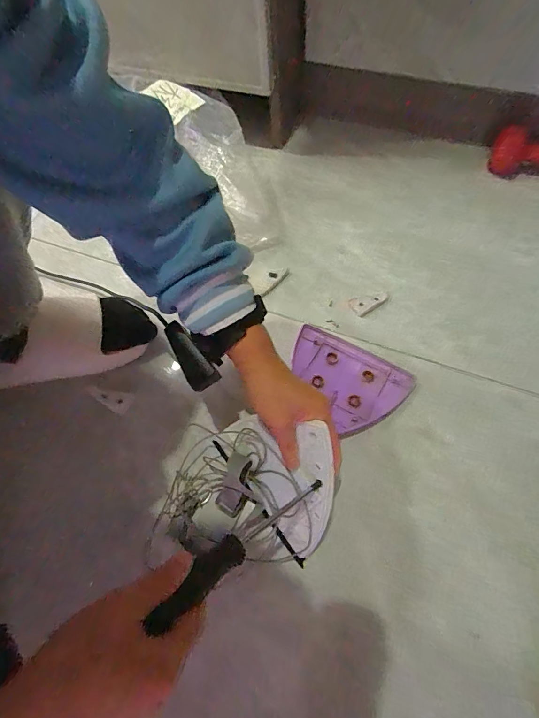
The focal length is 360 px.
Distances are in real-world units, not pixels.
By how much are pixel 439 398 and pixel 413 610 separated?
236 mm

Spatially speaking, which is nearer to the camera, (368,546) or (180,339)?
(180,339)

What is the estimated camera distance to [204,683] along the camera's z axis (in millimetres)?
334

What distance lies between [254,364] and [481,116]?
27.25 inches

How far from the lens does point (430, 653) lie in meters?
0.34

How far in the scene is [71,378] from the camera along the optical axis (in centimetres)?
48.0

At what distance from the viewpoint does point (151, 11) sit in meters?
0.60

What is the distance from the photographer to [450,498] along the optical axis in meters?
0.41

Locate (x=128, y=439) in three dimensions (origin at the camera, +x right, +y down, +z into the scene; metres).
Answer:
(-0.180, 0.102, 0.461)

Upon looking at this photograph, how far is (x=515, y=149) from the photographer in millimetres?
691

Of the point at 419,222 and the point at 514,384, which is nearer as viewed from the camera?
the point at 514,384

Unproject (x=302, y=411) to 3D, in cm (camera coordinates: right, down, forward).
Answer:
(3.0, 4.9, 33.6)

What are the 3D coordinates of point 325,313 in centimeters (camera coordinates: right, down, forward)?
(8.1, -6.6, 52.6)

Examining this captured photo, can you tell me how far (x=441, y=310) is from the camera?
52.4 centimetres

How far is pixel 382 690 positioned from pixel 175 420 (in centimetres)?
34.5

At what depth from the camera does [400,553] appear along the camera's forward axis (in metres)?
0.38

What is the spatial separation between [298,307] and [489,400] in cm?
27.8

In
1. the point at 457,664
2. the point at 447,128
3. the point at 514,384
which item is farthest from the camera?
the point at 447,128

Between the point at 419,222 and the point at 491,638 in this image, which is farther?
the point at 419,222

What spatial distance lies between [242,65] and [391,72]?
0.27 meters

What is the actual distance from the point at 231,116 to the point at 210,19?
0.427 feet

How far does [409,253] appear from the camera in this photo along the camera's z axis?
0.58 meters

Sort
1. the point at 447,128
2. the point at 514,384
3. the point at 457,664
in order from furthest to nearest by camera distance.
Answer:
the point at 447,128, the point at 514,384, the point at 457,664
